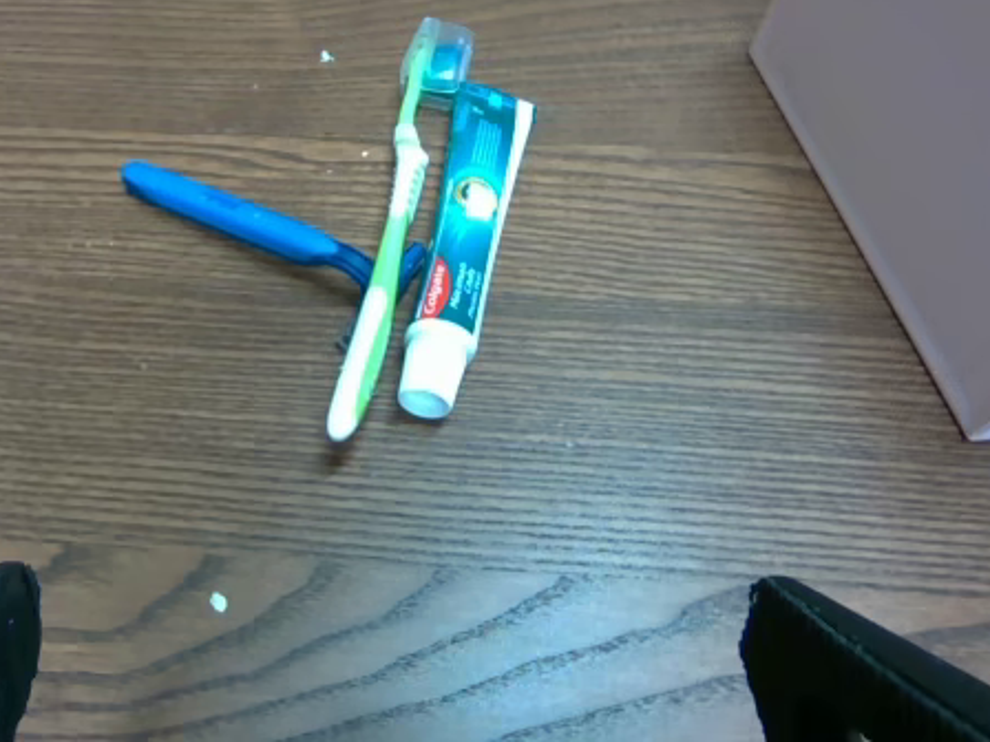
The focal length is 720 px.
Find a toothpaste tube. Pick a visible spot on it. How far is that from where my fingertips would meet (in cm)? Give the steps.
Where the fingertips would meet: pixel (391, 600), depth ≈ 9.5 cm
Toothpaste tube: pixel (491, 126), depth ≈ 25.8 cm
Ahead = object depth - fingertip depth = 25.8 - 9.5 = 16.3 cm
Right of the fingertips ≈ 3.4 cm
Down from the fingertips ≈ -11.3 cm
Total distance = √(ahead² + right² + down²) = √(16.3² + 3.4² + (-11.3)²) = 20.1 cm
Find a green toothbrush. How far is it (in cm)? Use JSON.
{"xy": [443, 45], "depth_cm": 28.4}
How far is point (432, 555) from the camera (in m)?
0.191
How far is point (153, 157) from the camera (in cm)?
27.1
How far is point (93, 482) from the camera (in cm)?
20.2
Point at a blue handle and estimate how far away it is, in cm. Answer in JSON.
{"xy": [171, 191], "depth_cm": 24.5}
